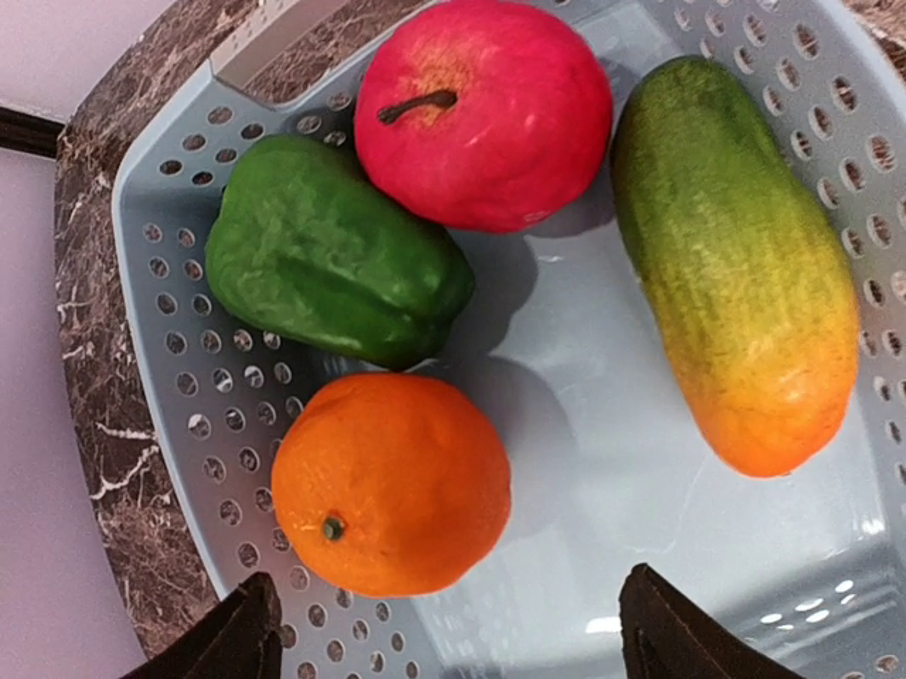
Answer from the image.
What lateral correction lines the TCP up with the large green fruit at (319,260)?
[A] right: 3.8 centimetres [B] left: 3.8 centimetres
[B]
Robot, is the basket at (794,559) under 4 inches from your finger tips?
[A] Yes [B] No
[B]
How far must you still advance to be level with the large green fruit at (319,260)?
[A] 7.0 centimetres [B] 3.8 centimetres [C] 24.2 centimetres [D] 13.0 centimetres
[A]
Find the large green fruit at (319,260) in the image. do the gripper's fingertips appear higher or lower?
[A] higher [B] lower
[B]
